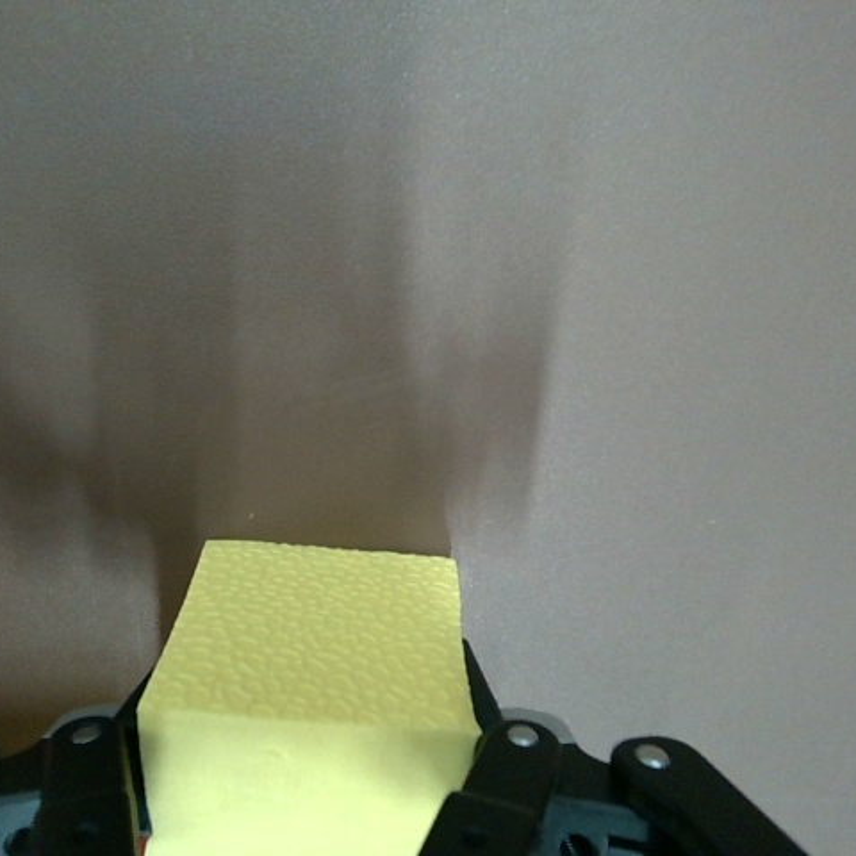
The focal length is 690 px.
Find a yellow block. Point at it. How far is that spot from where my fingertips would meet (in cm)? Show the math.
Where the fingertips would meet: pixel (320, 696), depth ≈ 16.4 cm
Yellow block: pixel (305, 714), depth ≈ 11.4 cm
Forward = object depth - fingertip depth = 11.4 - 16.4 = -5.0 cm
Right of the fingertips ≈ 0.1 cm
Down from the fingertips ≈ -1.6 cm
Straight-line distance = sqrt(forward^2 + right^2 + down^2) = sqrt((-5.0)^2 + 0.1^2 + (-1.6)^2) = 5.3 cm
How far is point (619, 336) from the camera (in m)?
0.154
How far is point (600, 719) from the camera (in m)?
0.186
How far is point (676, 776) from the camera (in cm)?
10.2
